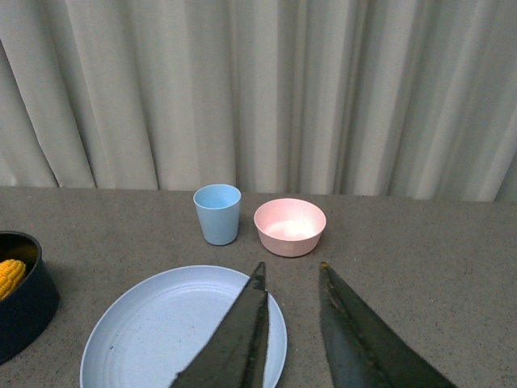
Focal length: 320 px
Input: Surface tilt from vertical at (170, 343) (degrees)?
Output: 88
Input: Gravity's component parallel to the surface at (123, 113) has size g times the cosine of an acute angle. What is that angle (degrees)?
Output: 2
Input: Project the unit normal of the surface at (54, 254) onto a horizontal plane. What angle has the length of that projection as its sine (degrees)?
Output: 0
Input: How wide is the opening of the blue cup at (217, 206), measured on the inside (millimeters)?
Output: 76
